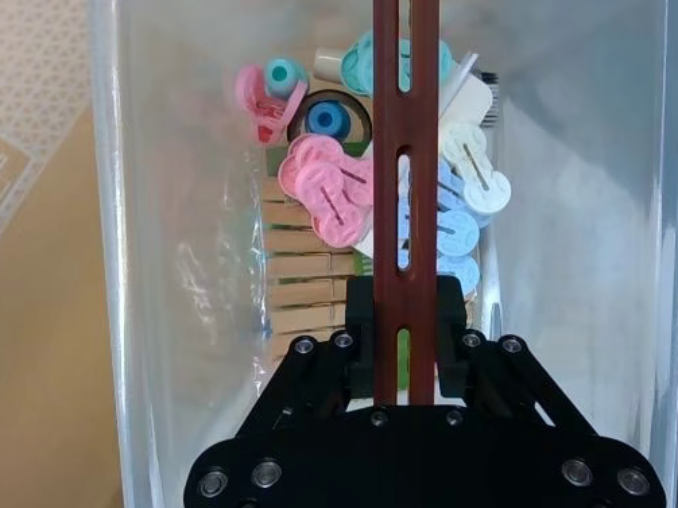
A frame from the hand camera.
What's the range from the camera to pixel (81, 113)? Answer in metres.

Depth: 0.430 m.

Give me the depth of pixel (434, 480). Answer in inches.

Somewhere near 4.3 in.

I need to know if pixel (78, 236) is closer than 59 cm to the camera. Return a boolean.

True

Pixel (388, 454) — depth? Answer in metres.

0.114 m or so.

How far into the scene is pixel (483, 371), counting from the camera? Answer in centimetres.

Close to 14.4 cm.

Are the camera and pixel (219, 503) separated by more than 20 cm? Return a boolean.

False

